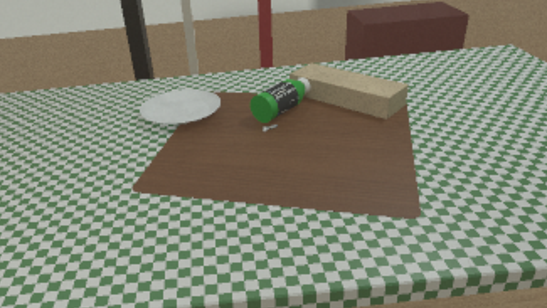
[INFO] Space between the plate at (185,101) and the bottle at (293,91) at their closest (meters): 0.059
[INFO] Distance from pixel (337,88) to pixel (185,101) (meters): 0.279
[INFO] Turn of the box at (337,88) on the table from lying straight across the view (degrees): 39
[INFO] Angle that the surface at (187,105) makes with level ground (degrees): 2
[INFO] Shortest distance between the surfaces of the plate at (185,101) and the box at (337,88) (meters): 0.137
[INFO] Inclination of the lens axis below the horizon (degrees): 31
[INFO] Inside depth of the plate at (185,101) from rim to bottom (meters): 0.012
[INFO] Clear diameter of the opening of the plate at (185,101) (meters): 0.143
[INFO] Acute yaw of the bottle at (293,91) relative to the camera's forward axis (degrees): 40
